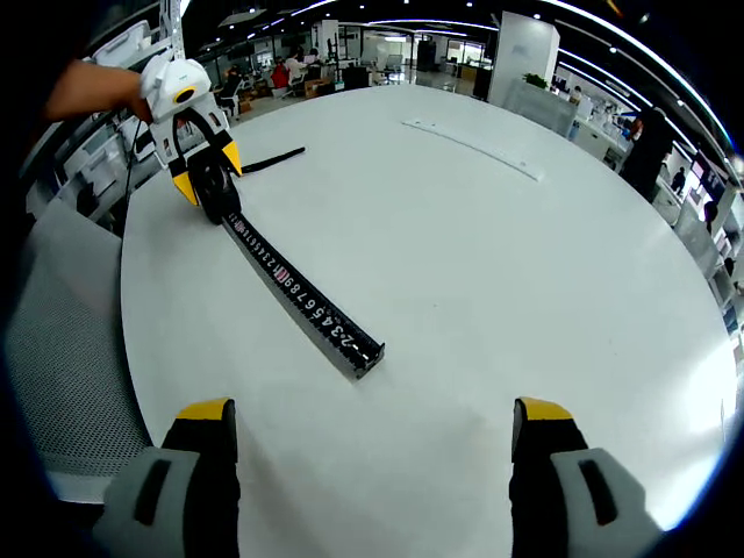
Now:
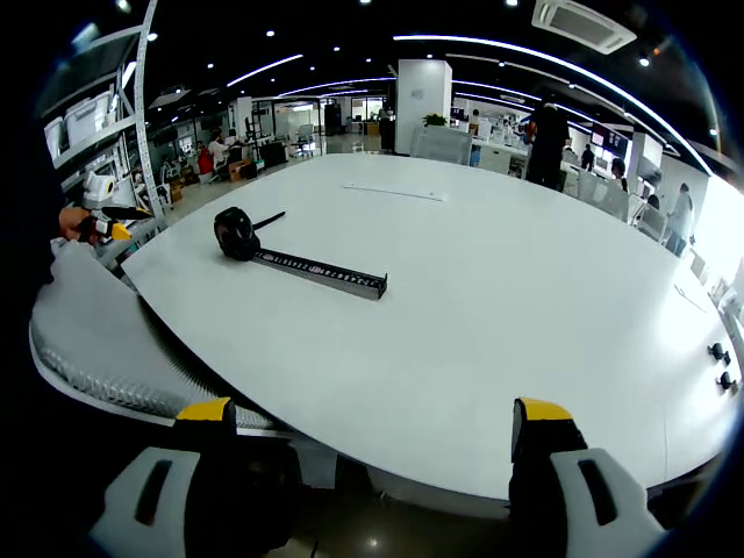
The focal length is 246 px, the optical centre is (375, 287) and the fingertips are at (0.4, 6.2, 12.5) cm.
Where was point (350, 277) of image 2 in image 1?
[324, 314]
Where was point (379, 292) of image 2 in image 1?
[362, 368]
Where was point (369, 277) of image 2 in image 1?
[354, 329]
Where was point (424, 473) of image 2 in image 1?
out of view
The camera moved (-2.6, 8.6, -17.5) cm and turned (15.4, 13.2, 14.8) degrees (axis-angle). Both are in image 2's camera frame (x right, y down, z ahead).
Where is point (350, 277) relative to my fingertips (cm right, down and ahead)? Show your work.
Match in image 1: (324, 314)
Lens distortion: small
Corrected for the turn = (324, 314) rotated by (-15.4, -13.2, -14.8) degrees = (274, 412)
Shift in y = 412 - 277 = 135 px
Pixels from centre = 412 - 287 = 125 px
Depth = (focal length · move down - pixels from centre · move ahead) / shift = (246 · 8.6 - 125 · (-17.5)) / 135 = (2115.6 - (-2187.5)) / 135 = 4303.1 / 135 = 31.9 cm
Right of the camera = (x - centre x) · depth / focal length = (350 - 375) · 31.9 / 246 = -3.2 cm
Down from the camera = (y - centre y) · depth / focal length = (277 - 287) · 31.9 / 246 = -1.3 cm
Offset = (right, down, depth) - fingertips = (-3.2, -1.3, 31.9) - (0.4, 6.2, 12.5) = (-3.6, -7.5, 19.4) cm
Between the fingers? no
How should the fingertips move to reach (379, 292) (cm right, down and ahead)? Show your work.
Match in image 1: (362, 368)
Lens distortion: small
Corrected for the turn = (362, 368) rotated by (-15.4, -13.2, -14.8) degrees = (333, 463)
Shift in y = 463 - 292 = 171 px
Pixels from centre = 463 - 287 = 176 px
Depth = (focal length · move down - pixels from centre · move ahead) / shift = (246 · 8.6 - 176 · (-17.5)) / 171 = (2115.6 - (-3080)) / 171 = 5195.6 / 171 = 30.4 cm
Right of the camera = (x - centre x) · depth / focal length = (379 - 375) · 30.4 / 246 = 0.5 cm
Down from the camera = (y - centre y) · depth / focal length = (292 - 287) · 30.4 / 246 = 0.6 cm
Offset = (right, down, depth) - fingertips = (0.5, 0.6, 30.4) - (0.4, 6.2, 12.5) = (0.1, -5.6, 17.9) cm
Between the fingers? no
